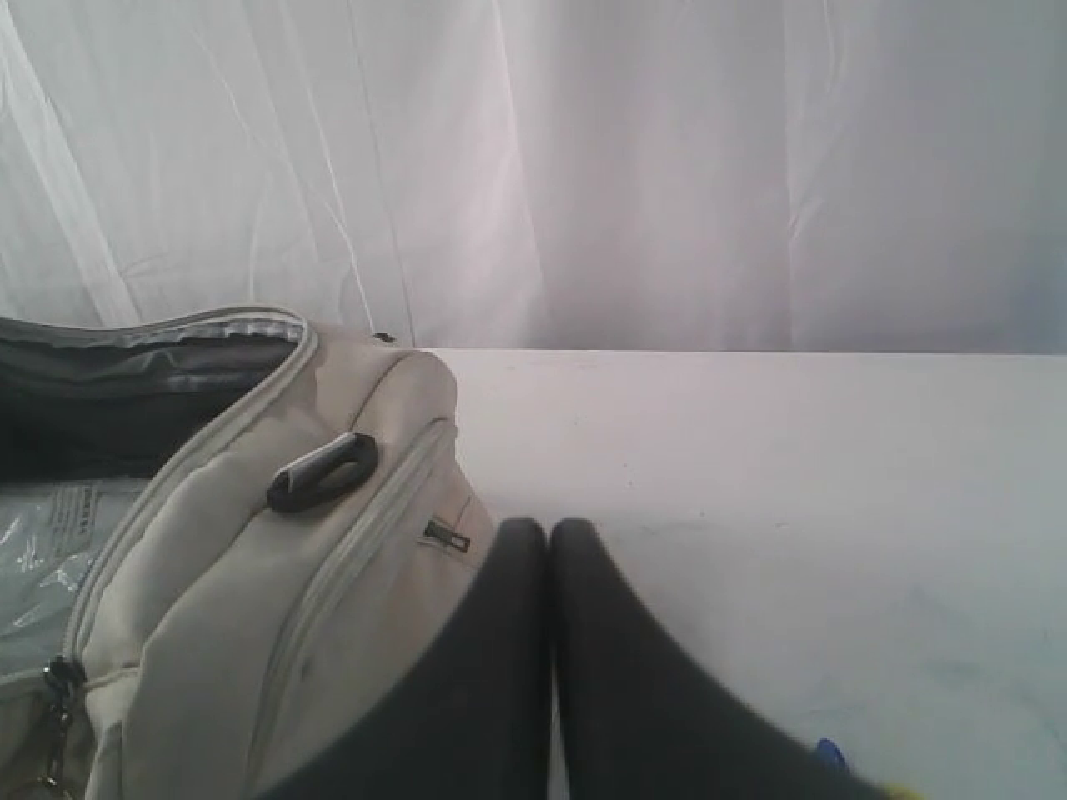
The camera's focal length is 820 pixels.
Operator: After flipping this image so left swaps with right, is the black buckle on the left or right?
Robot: right
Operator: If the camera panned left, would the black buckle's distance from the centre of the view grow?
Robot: no
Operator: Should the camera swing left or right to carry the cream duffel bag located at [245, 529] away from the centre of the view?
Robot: right
